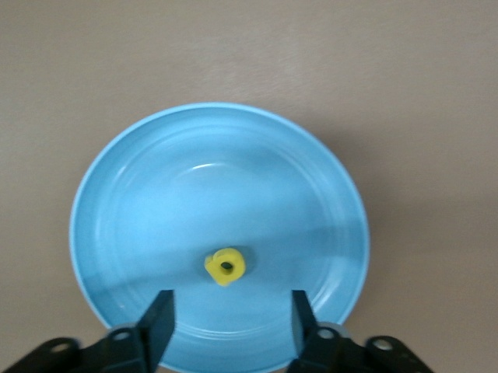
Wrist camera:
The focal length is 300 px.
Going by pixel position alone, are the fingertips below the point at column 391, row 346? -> no
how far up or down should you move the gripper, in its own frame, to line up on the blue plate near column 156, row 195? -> 54 millimetres up
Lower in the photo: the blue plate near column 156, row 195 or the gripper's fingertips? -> the gripper's fingertips
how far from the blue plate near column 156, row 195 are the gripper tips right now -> 94 millimetres
